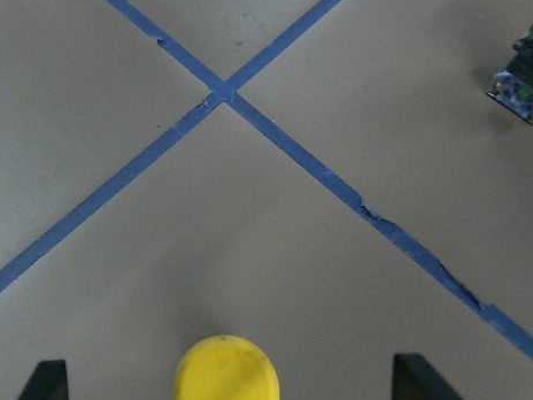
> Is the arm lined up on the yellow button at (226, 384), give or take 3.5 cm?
Yes
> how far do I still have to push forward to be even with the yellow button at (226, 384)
Looks like 0.032 m.
